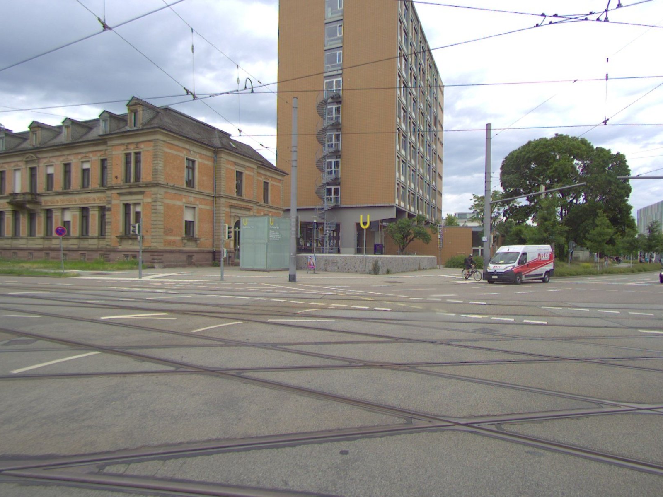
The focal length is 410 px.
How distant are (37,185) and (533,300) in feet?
147

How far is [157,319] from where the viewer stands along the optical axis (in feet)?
27.9

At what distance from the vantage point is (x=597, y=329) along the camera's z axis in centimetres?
810

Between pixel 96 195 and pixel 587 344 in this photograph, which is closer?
pixel 587 344

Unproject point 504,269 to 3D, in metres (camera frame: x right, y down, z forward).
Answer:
(10.93, 1.24, 25.84)

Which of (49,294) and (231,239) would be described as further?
(231,239)

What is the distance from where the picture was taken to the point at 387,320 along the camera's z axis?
344 inches

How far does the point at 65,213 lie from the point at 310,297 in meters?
35.7

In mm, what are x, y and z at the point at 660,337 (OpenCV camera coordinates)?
(5841, 1529, 7315)

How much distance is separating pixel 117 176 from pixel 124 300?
88.4ft

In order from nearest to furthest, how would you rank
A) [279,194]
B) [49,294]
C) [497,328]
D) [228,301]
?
1. [497,328]
2. [228,301]
3. [49,294]
4. [279,194]

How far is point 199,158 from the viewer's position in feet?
123

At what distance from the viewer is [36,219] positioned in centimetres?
3970

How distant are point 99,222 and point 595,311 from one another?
3852 centimetres

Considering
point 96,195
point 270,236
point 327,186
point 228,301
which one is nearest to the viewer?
point 228,301

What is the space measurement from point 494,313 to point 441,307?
1.51m

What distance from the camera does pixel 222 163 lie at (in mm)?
39090

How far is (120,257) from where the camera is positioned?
106 feet

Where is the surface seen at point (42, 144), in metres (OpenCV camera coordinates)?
(-27.60, -9.50, 38.63)

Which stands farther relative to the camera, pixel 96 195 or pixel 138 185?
pixel 96 195

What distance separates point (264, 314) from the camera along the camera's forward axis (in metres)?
9.36

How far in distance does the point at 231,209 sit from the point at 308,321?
3354 cm

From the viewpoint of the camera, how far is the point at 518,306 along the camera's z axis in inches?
445
